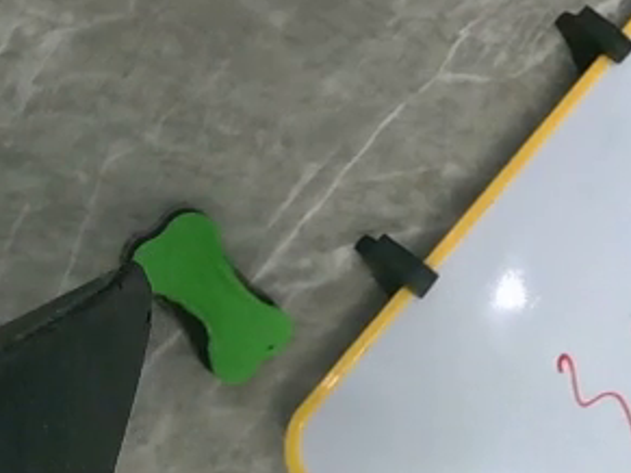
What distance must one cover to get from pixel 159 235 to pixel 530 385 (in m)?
0.169

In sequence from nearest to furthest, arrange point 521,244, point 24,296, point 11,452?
point 11,452 → point 24,296 → point 521,244

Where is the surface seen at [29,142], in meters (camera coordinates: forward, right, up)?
(0.317, -0.101, 0.034)

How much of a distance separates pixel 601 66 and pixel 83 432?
1.073 ft

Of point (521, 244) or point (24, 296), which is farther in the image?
point (521, 244)

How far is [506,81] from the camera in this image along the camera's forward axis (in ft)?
1.312

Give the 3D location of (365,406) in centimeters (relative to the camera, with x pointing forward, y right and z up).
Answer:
(36.6, 2.2, -7.2)

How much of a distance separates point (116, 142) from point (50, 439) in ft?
0.729

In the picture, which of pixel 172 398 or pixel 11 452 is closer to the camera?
pixel 11 452

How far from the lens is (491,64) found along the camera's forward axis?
15.49 inches

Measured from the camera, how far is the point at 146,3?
32.2cm

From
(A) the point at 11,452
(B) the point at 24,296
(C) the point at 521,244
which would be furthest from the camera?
(C) the point at 521,244

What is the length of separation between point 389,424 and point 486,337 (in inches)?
2.21

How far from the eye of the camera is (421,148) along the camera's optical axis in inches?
15.30

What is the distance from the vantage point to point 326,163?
370 mm

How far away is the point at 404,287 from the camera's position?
36.9 cm

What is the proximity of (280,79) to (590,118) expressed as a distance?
0.480ft

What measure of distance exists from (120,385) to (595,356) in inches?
10.58

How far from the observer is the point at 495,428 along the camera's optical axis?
36.2cm

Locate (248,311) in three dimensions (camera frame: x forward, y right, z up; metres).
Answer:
(0.349, -0.026, -0.030)

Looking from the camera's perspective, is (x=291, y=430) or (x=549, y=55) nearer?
(x=291, y=430)

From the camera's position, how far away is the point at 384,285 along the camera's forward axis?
393 mm

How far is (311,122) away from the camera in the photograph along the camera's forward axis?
0.362m
